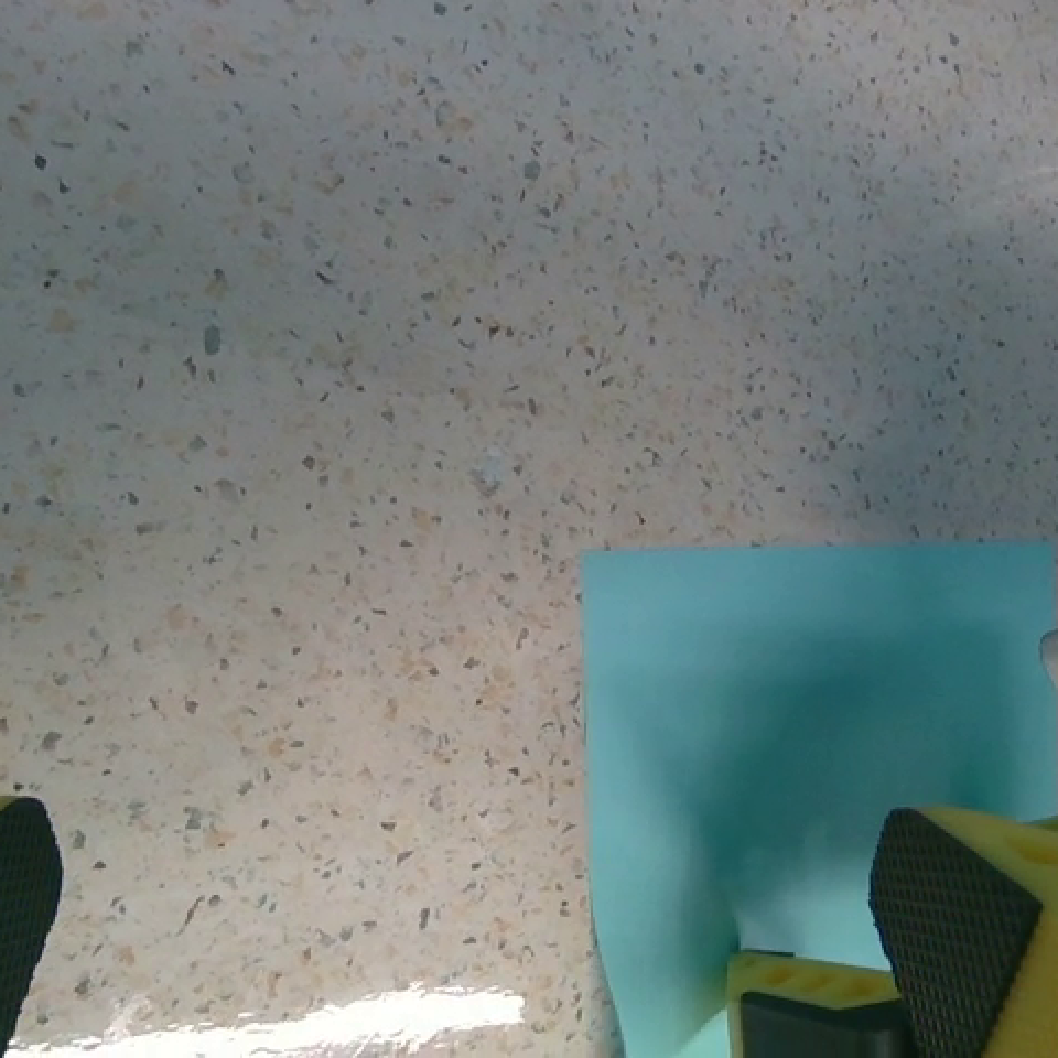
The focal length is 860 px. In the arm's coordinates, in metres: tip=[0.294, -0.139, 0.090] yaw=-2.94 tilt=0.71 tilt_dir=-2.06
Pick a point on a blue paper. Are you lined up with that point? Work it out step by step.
Blue paper: at (783, 695)
Where the gripper would land if it went straight down: (263, 724)
Offset right in the image ≈ 0.139 m
Offset up in the image ≈ -0.004 m
Image right, in the arm's axes = (cos(yaw), sin(yaw)) = (cos(-2.94), sin(-2.94)) = (-0.980, -0.200)
Image up, in the arm's axes = (-sin(yaw), cos(yaw)) = (0.200, -0.980)
Move = offset right × image right + offset up × image up = 0.139 × (-0.980, -0.200) + (-0.004) × (0.200, -0.980) = (-0.137, -0.024) m
Goal = tip + move = (0.294, -0.139) + (-0.137, -0.024) = (0.157, -0.163) m
Length of the move = √((-0.137)² + (-0.024)²) = 0.139 m
Lined up (within 0.02 m)? 0.139 ≥ 0.02, so no
